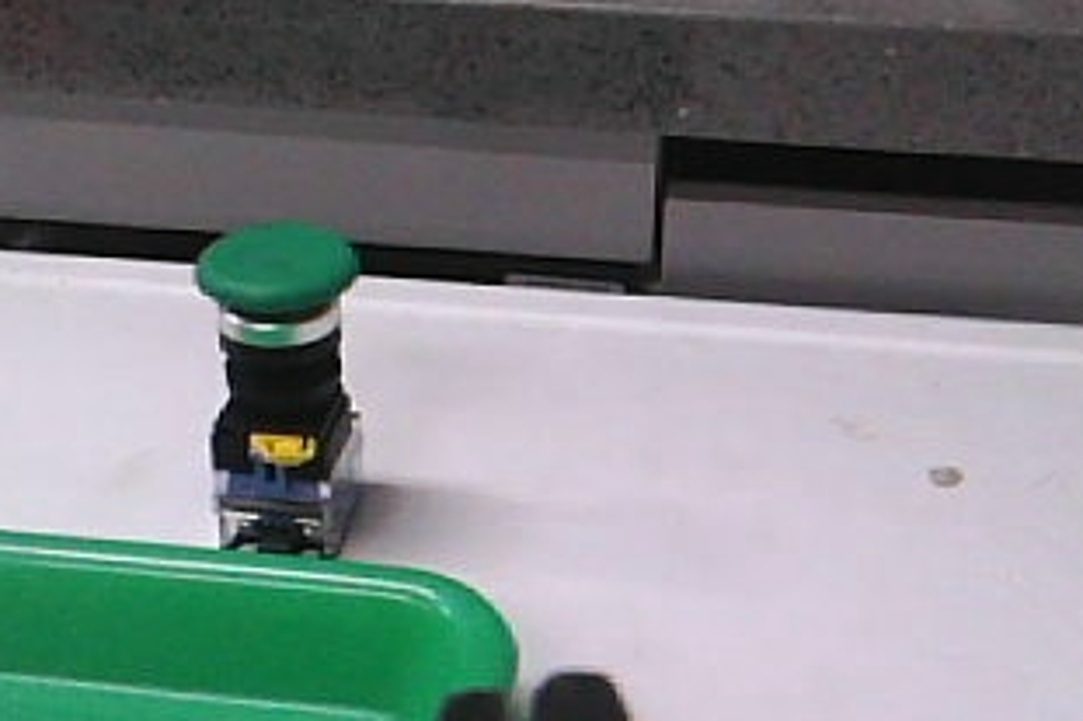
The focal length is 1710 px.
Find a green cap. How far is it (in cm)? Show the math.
Location: (269, 266)
Opposite edges: (196, 269), (356, 269)
Span in the image = 356 - 196 = 160 px
Real span: about 3.7 cm
Depth = focal length * real span / span in the image = 1710 * 3.7 / 160 = 39.5 cm
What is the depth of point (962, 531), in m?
0.441
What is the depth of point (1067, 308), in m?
0.541
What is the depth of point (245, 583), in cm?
37.6
